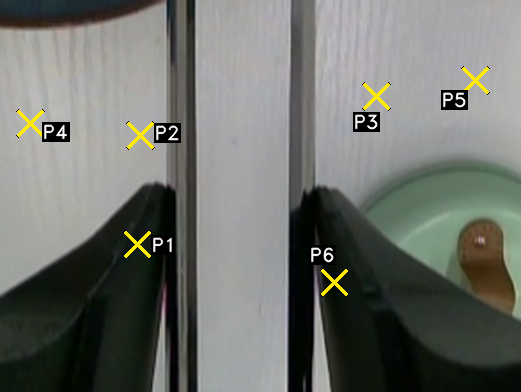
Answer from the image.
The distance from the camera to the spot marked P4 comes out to twenty-eight centimetres.
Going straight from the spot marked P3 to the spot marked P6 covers eighteen centimetres.
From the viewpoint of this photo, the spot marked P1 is eleven centimetres away.
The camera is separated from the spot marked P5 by twenty-nine centimetres.
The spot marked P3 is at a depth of twenty-nine centimetres.
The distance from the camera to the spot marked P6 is twelve centimetres.
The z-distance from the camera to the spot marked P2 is twenty-nine centimetres.
